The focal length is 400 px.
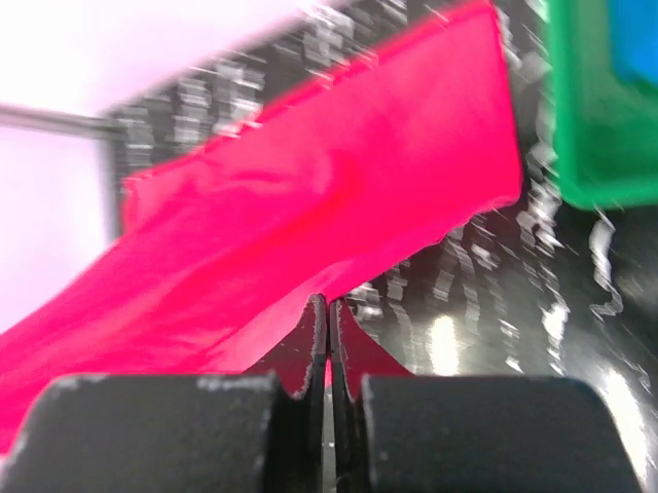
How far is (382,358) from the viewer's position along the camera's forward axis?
8.7 cm

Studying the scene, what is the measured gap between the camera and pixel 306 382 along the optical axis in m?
0.072

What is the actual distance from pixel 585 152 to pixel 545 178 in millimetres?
34

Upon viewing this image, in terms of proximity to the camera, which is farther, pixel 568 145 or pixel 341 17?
pixel 341 17

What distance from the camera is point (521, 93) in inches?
13.59

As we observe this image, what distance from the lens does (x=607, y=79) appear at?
0.307 metres

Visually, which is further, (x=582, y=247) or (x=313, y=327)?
(x=582, y=247)

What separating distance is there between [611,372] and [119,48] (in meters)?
0.638

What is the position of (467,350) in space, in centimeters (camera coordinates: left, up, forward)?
(-12.8, -9.6, 38.4)

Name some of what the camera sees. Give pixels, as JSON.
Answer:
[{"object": "pink t-shirt", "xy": [309, 205]}]

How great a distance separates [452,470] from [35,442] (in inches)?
1.25

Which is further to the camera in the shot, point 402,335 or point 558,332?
point 402,335

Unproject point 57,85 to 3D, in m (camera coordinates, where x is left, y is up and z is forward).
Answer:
(0.417, 0.250, 0.600)

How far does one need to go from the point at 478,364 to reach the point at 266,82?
41.2cm

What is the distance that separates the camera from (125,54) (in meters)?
0.524

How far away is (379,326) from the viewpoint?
438 millimetres

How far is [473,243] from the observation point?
0.376 m

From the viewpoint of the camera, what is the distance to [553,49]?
0.278m
